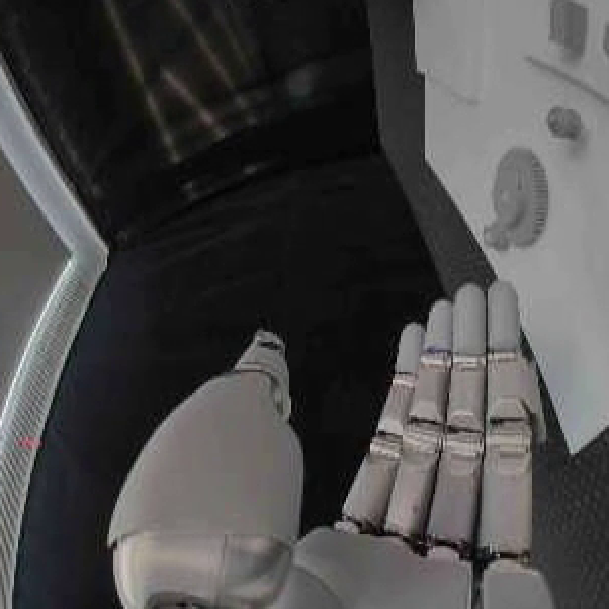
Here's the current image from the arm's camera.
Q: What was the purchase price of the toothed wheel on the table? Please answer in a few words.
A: Cannot be determined from the photo.
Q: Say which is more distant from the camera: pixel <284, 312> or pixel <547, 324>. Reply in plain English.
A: Between pixel <284, 312> and pixel <547, 324>, the greater distance from the camera belongs to pixel <284, 312>.
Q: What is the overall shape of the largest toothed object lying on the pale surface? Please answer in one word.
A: Round
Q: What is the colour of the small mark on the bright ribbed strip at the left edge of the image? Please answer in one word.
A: Red
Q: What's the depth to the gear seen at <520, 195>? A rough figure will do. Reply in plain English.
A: Along the camera's viewing axis, the gear seen at <520, 195> is 16 centimetres out.
